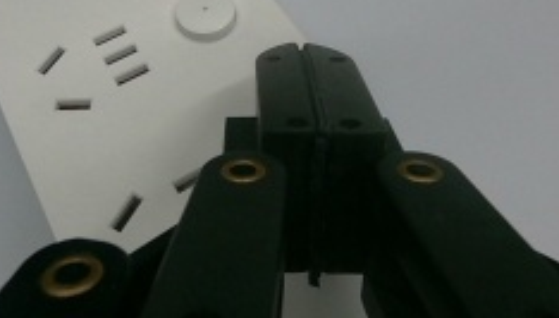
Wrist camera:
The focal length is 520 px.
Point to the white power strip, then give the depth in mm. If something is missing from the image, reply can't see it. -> 106,106, 112 mm
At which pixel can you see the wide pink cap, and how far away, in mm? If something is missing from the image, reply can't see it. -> can't see it
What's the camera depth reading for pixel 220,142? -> 105 mm.
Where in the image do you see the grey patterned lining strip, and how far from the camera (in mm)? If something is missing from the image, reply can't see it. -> can't see it
